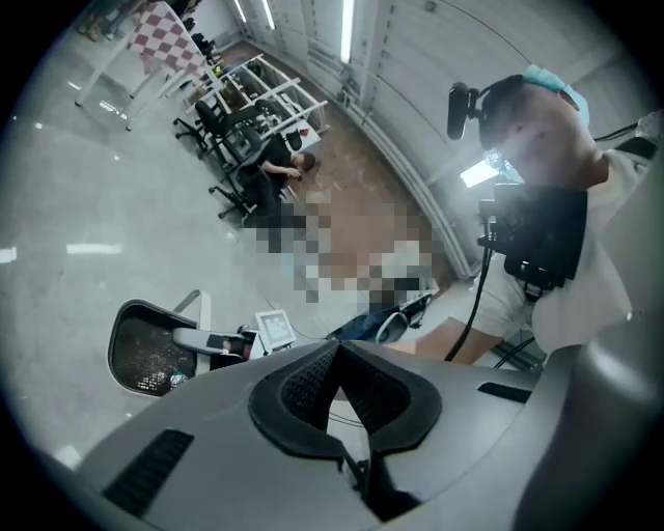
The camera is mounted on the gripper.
Prompt: Estimate depth: the point at (390, 143). Answer in meters. Answer in a sentence.
Response: In camera coordinates, the point at (390, 143) has a depth of 2.09 meters.

Prompt: Distance of the point at (231, 273) relative to the point at (390, 143) (meters)? Answer in a sentence.
Response: The direct distance between the point at (390, 143) and the point at (231, 273) works out to 2.82 meters.

Prompt: From the camera's viewpoint, is the point at (392, 188) closer in than the point at (231, 273)?
Response: No.

Prompt: Depth to the point at (342, 221), please. Answer in meters. Answer in a sentence.
Response: From where the picture was taken, the point at (342, 221) is about 2.58 meters away.

Prompt: Compare the depth of the point at (397, 151) and the point at (204, 269). Which is farther? Answer in a sentence.
Response: Between the point at (397, 151) and the point at (204, 269), the greater distance from the camera belongs to the point at (397, 151).

